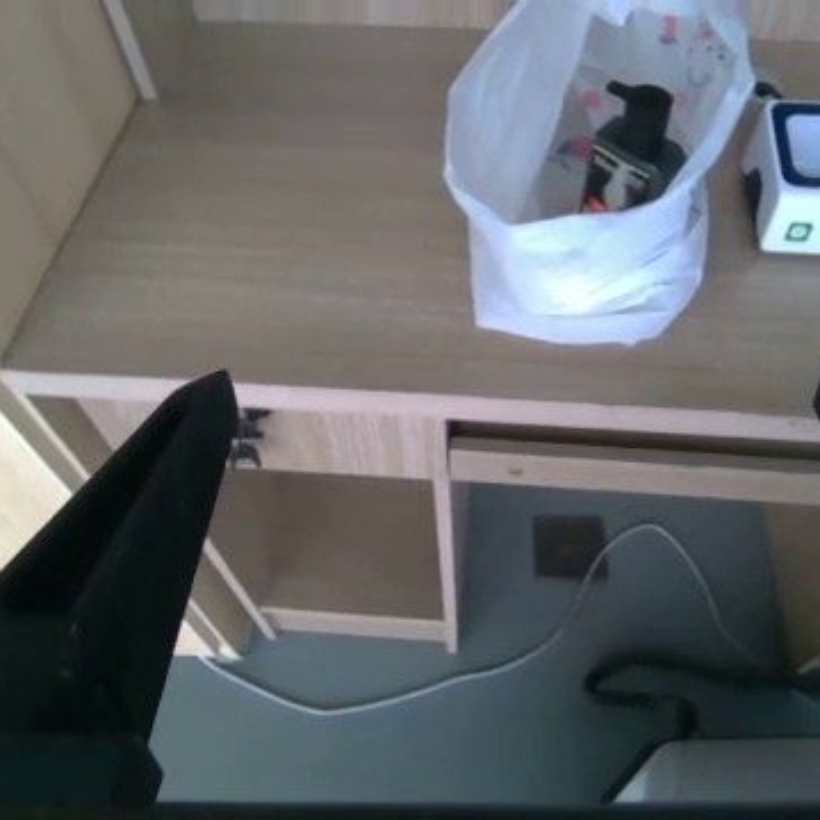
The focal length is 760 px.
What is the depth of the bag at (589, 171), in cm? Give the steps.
Physical size ≈ 16.6 cm
Opposite edges: (445, 171), (704, 171)
Size in pixels = 704 - 445 = 259 px
Distance from the camera = focal length · physical size / size in pixels = 760 · 16.6 / 259 = 48.7 cm
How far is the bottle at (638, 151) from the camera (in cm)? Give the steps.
Physical size ≈ 5.8 cm
Opposite edges: (596, 144), (683, 159)
Size in pixels = √((683 - 596)² + (159 - 144)²) = 88 px
Distance from the camera = focal length · physical size / size in pixels = 760 · 5.8 / 88 = 50.1 cm
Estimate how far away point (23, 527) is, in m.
0.710
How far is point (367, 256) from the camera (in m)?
0.583
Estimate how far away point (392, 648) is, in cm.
109.9
